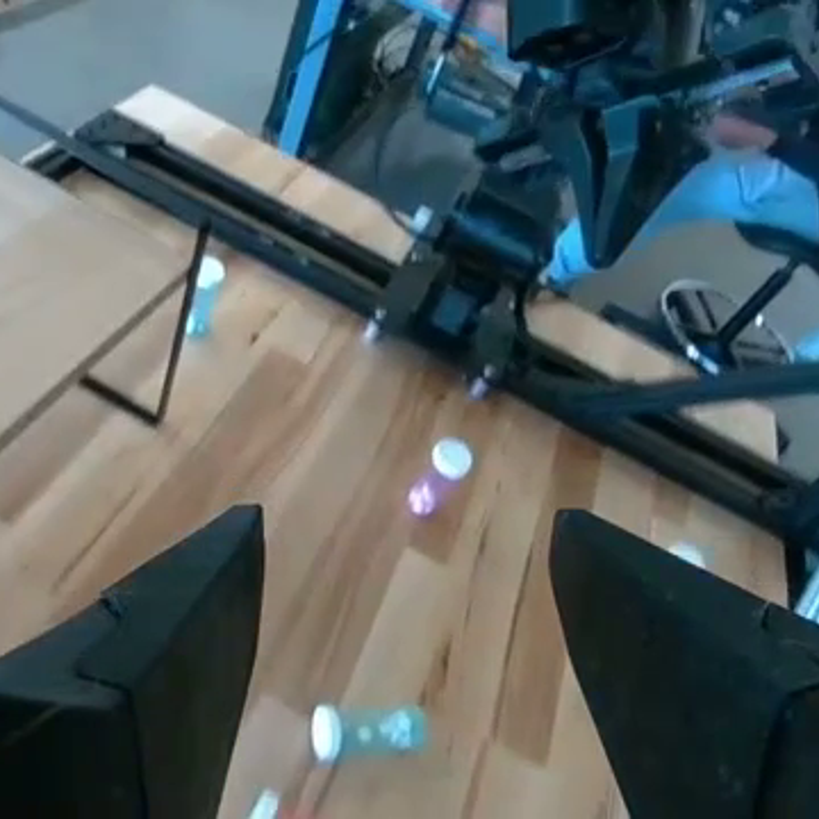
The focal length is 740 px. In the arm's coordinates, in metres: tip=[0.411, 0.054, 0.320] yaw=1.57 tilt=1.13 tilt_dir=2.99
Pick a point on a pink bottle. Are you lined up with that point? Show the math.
Pink bottle: at (449, 469)
Where the gripper would land if lowered vertically: below the image
Offset right in the image ≈ 0.141 m
Offset up in the image ≈ 0.257 m
Image right, in the arm's axes = (cos(yaw), sin(yaw)) = (cos(1.57), sin(1.57)) = (0.001, 1.000)
Image up, in the arm's axes = (-sin(yaw), cos(yaw)) = (-1.000, 0.001)
Move = offset right * image right + offset up * image up = 0.141 * (0.001, 1.000) + 0.257 * (-1.000, 0.001) = (-0.257, 0.141) m
Target = tip + move = (0.411, 0.054) + (-0.257, 0.141) = (0.154, 0.195) m
Length of the move = sqrt((-0.257)^2 + 0.141^2) = 0.293 m
Lined up (within 0.02 m)? 0.293 >= 0.02, so no
